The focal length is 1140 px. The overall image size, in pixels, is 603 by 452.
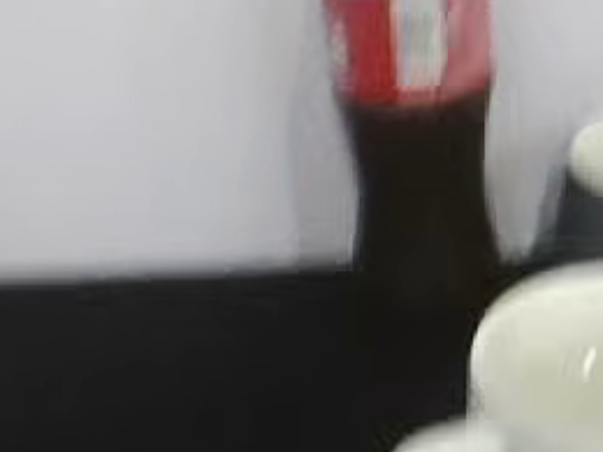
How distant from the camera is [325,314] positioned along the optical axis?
0.45m

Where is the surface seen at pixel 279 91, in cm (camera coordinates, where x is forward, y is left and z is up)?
(48.6, 0.9, 5.6)

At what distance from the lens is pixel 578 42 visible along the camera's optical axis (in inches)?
17.87

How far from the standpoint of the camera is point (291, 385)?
41.1 cm

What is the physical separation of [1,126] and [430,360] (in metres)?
0.21

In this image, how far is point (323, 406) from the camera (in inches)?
15.68

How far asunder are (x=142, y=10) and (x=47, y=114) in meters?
0.06

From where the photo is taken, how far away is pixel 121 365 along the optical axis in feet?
1.44

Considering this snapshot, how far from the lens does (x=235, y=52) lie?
482 mm

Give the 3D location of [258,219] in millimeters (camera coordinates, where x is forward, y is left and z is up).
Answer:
(508, 18, 3)

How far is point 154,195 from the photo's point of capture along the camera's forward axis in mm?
510

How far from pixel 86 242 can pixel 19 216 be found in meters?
0.03

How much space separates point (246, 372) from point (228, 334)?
2.8 centimetres

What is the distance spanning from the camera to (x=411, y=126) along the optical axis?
0.40m

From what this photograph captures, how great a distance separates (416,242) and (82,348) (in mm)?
135

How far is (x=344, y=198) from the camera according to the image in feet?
1.64

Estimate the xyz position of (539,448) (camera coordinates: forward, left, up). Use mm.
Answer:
(263, -56, -53)

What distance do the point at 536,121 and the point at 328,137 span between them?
8.9 cm
